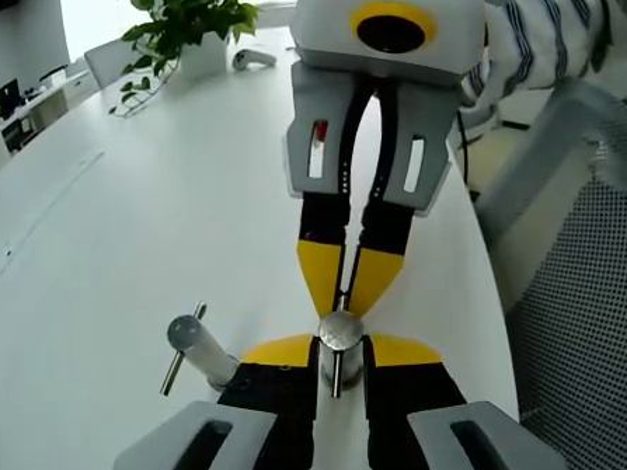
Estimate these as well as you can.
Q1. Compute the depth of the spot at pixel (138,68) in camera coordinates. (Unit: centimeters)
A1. 55 centimeters

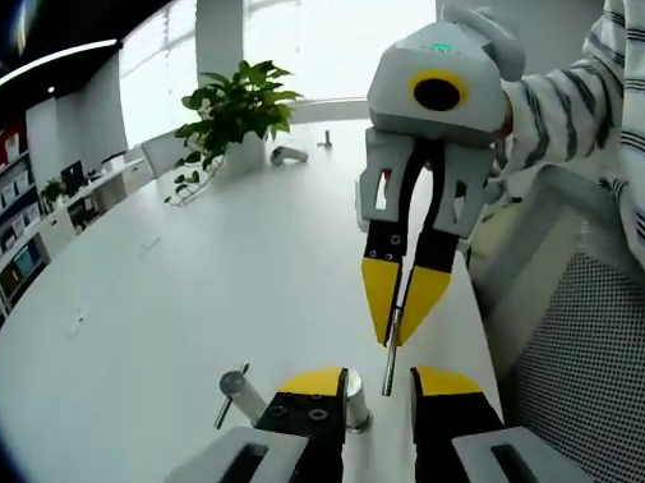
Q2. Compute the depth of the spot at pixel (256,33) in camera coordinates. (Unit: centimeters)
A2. 202 centimeters

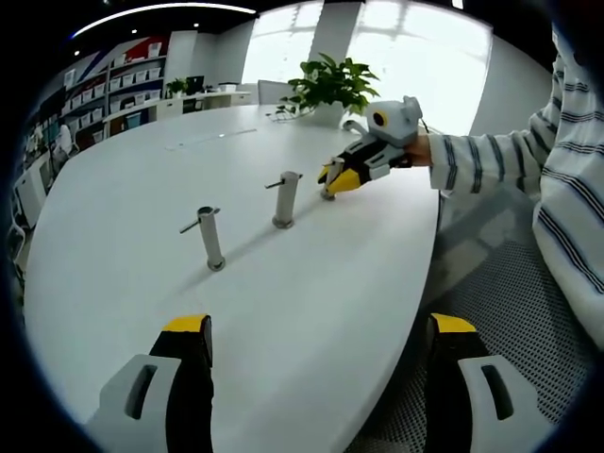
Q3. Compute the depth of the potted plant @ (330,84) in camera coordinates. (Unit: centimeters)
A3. 70 centimeters

